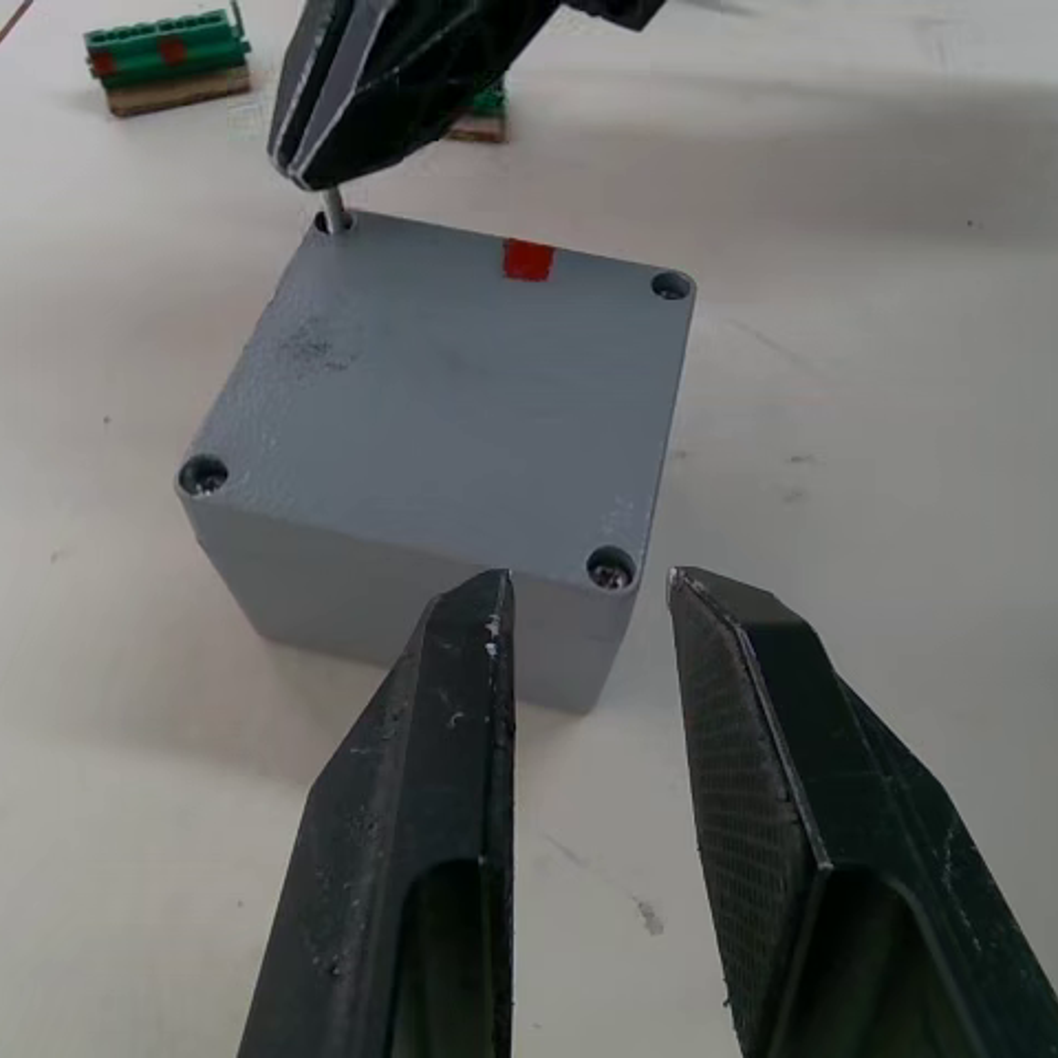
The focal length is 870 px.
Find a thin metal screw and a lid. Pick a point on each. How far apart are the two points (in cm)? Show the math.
Thin metal screw: at (329, 217), depth ≈ 16.4 cm
Lid: at (446, 375), depth ≈ 14.8 cm
Offset across the image ≈ 4.1 cm
Depth offset = 16.4 - 14.8 = 1.6 cm
Straight-line distance = √(offset across the image² + depth offset²) = √(4.1² + 1.6²) = 4.4 cm
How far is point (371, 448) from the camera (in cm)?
14.0
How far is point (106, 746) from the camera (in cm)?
17.1
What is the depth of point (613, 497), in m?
0.136
